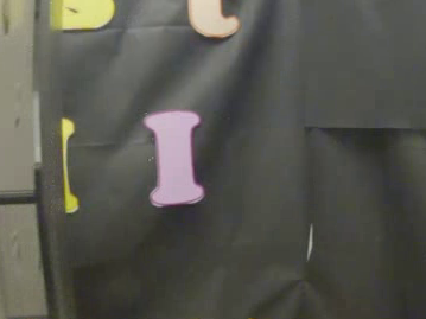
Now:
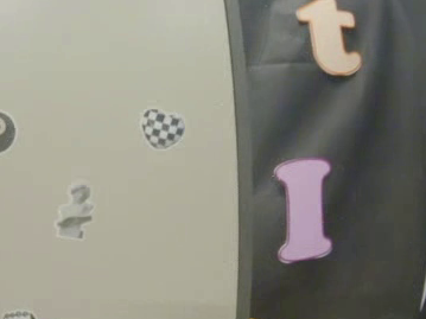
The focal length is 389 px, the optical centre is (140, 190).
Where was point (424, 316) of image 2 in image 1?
[310, 270]
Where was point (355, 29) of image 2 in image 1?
out of view
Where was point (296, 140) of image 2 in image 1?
[167, 95]
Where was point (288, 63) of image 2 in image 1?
[164, 26]
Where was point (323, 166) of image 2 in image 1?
[192, 118]
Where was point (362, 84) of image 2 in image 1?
[238, 46]
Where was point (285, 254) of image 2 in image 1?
[156, 198]
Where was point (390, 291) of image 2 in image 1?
[270, 241]
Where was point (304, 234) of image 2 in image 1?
[174, 180]
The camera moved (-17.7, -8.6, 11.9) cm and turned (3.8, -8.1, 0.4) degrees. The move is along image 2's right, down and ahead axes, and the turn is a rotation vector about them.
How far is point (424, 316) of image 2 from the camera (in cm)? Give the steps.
Same point in image 1: (310, 270)
Lens distortion: too large to triangulate
Depth by eye: about 88.6 cm
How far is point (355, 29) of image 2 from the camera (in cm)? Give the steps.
Same point in image 1: out of view, so can't triangulate
Depth by eye: about 89.0 cm
